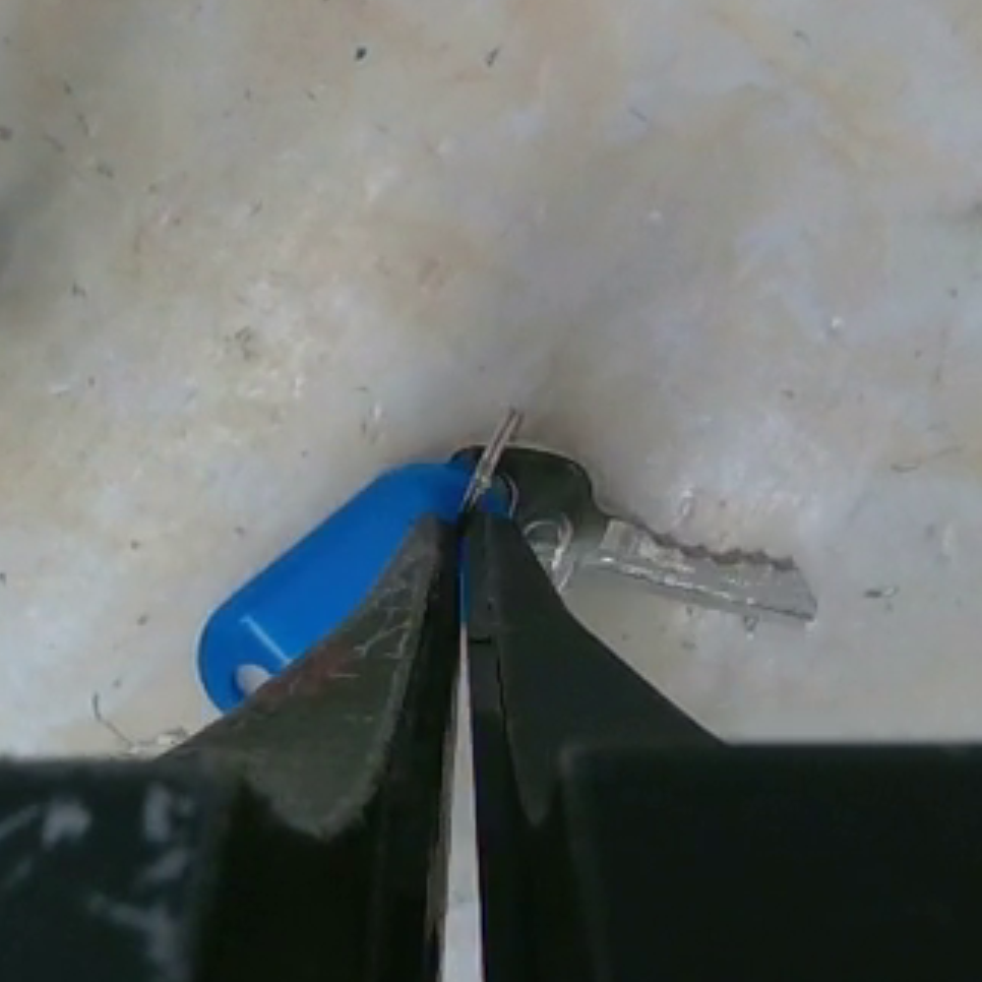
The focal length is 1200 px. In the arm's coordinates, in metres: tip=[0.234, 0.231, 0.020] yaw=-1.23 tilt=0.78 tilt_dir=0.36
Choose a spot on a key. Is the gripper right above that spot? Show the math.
Key: at (571, 532)
Going straight down, the gripper lands at: (472, 520)
Error right in the image ≈ 0.014 m
Error up in the image ≈ -0.001 m
Image right, in the arm's axes = (cos(yaw), sin(yaw)) = (cos(-1.23), sin(-1.23)) = (0.334, -0.942)
Image up, in the arm's axes = (-sin(yaw), cos(yaw)) = (0.942, 0.334)
Move = error right * image right + error up * image up = 0.014 * (0.334, -0.942) + (-0.001) * (0.942, 0.334) = (0.004, -0.014) m
Target = tip + move = (0.234, 0.231) + (0.004, -0.014) = (0.238, 0.217) m
Distance to move = sqrt(0.004^2 + (-0.014)^2) = 0.015 m
Lined up (within 0.02 m)? 0.015 < 0.02, so yes
